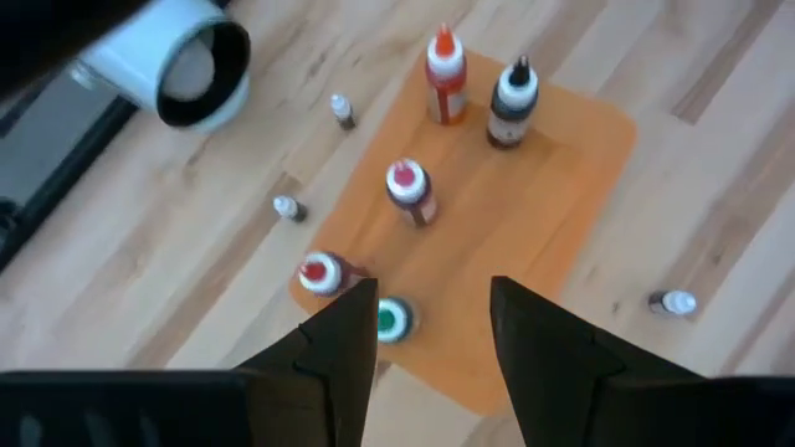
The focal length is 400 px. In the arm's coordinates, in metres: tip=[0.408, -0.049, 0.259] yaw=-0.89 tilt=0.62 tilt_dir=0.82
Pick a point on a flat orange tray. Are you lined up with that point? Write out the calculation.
Flat orange tray: pixel (545, 212)
Spot straight below the gripper: (441, 324)
Offset right in the image: about 0.098 m
Offset up in the image: about 0.098 m
Image right, in the arm's axes = (cos(yaw), sin(yaw)) = (cos(-0.89), sin(-0.89)) = (0.629, -0.777)
Image up, in the arm's axes = (-sin(yaw), cos(yaw)) = (0.777, 0.629)
Move = offset right * image right + offset up * image up = 0.098 * (0.629, -0.777) + 0.098 * (0.777, 0.629) = (0.138, -0.015) m
Goal = tip + move = (0.408, -0.049) + (0.138, -0.015) = (0.546, -0.064) m
Length of the move = sqrt(0.138^2 + (-0.015)^2) = 0.139 m
Lined up (within 0.02 m)? 0.139 >= 0.02, so no
